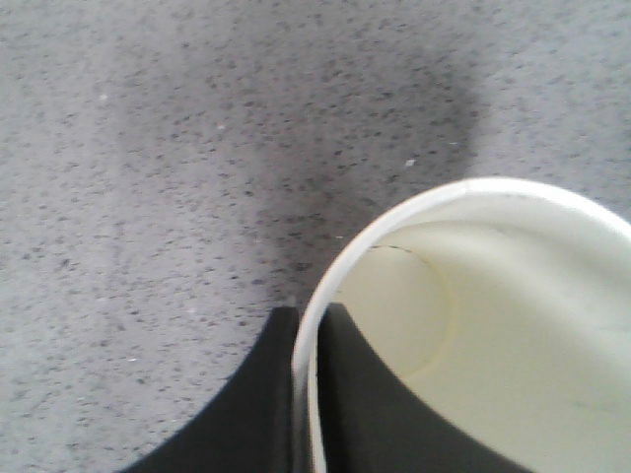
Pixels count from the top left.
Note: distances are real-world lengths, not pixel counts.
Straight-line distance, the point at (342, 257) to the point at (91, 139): 17.7 centimetres.
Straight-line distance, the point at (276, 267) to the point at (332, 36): 11.2 centimetres.
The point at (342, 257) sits 10.1 centimetres from the camera.
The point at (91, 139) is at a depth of 23.1 centimetres.
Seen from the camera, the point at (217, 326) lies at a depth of 22.5 centimetres.
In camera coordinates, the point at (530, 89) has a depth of 22.7 centimetres.
